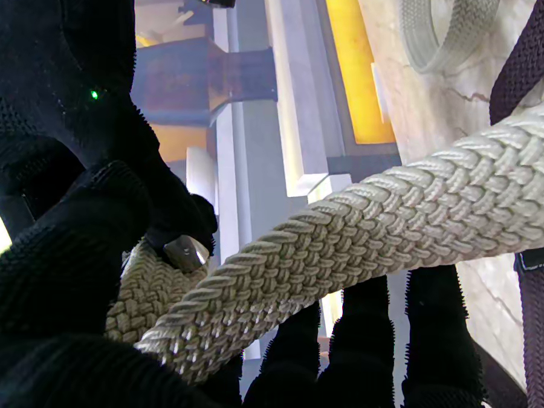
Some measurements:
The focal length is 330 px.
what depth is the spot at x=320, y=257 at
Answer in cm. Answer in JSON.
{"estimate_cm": 10}
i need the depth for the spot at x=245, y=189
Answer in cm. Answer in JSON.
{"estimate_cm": 49}
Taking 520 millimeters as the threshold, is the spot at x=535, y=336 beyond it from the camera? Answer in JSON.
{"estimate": false}
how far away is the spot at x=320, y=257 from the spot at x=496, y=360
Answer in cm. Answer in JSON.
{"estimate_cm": 32}
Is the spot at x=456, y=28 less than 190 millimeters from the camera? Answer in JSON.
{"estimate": false}
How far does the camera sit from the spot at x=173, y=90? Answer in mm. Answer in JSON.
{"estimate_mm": 563}
